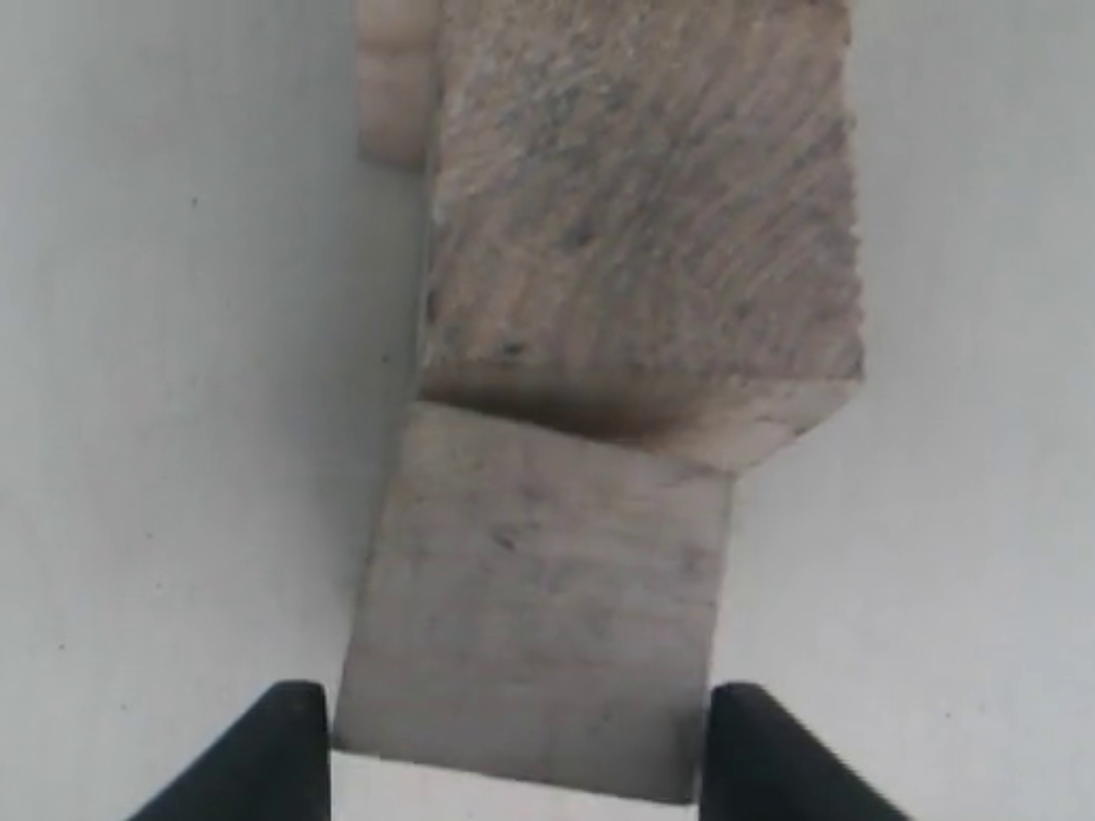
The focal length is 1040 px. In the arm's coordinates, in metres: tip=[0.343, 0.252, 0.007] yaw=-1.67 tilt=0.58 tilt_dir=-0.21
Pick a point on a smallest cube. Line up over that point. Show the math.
Smallest cube: at (537, 639)
Spot straight below the gripper: (507, 745)
Gap right in the picture: about 0.002 m
Gap up in the picture: about 0.011 m
Picture right, in the arm's axes = (cos(yaw), sin(yaw)) = (cos(-1.67), sin(-1.67)) = (-0.099, -0.995)
Picture up, in the arm's axes = (-sin(yaw), cos(yaw)) = (0.995, -0.099)
Move = gap right * picture right + gap up * picture up = 0.002 * (-0.099, -0.995) + 0.011 * (0.995, -0.099) = (0.011, -0.003) m
New position = tip + move = (0.343, 0.252) + (0.011, -0.003) = (0.354, 0.249) m
Distance to move = sqrt(0.011^2 + (-0.003)^2) = 0.011 m
Lined up before moving (within 0.02 m)? 0.011 < 0.02, so yes
